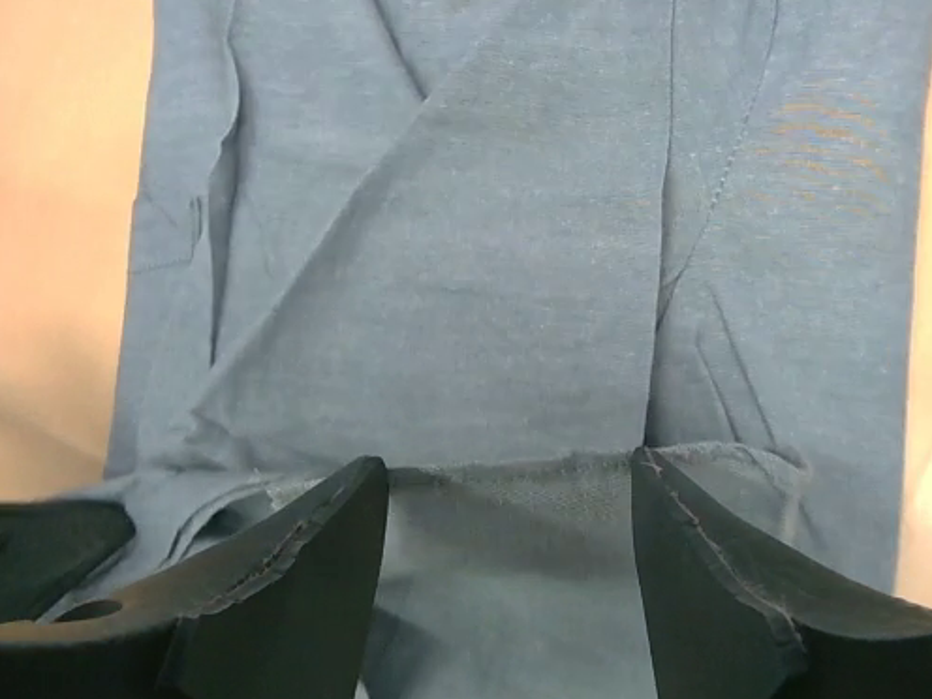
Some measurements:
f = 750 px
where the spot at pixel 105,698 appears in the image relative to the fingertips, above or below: below
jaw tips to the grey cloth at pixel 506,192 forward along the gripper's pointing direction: 12 centimeters
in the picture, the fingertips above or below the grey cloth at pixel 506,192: below
